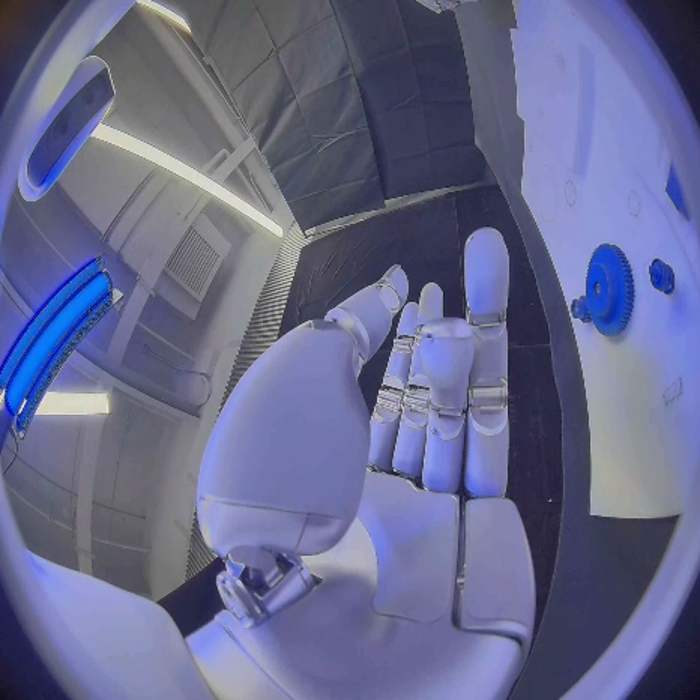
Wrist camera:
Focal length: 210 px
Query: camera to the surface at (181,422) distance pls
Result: 1238 mm.
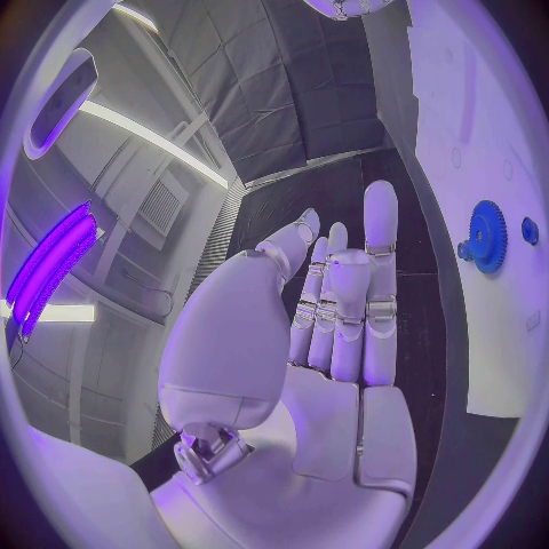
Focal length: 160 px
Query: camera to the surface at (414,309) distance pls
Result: 552 mm.
